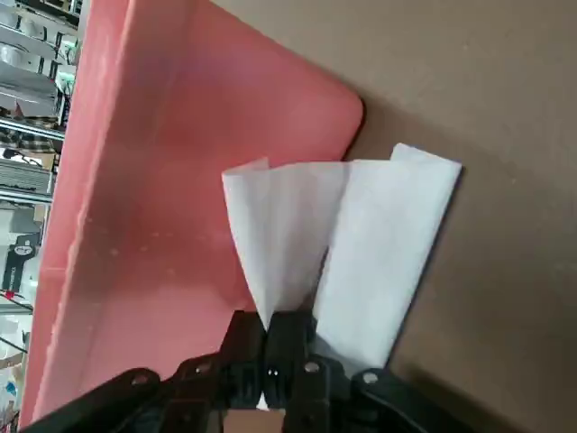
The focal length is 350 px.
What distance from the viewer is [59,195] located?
0.336m

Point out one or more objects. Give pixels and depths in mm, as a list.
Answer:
- white tissue (361, 244): 147 mm

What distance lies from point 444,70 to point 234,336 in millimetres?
126

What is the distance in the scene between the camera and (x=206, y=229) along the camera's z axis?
14.8 centimetres

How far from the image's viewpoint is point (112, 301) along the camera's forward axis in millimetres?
144

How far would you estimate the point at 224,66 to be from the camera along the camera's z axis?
113 millimetres

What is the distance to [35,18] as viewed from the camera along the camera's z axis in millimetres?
2999

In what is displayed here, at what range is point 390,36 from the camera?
0.155 metres

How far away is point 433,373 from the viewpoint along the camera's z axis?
11.9 cm

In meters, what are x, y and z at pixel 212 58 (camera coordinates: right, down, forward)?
(-0.025, -0.051, 0.110)

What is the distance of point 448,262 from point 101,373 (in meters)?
0.164

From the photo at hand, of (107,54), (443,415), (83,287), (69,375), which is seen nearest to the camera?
(443,415)

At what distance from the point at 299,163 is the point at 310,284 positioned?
5.3 cm

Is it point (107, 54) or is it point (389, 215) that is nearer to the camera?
point (389, 215)

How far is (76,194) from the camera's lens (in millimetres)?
343

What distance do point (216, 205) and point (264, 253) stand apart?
0.028 meters

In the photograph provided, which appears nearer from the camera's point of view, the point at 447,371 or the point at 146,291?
the point at 447,371

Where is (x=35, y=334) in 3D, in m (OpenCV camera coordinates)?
(-0.233, 0.104, 0.315)
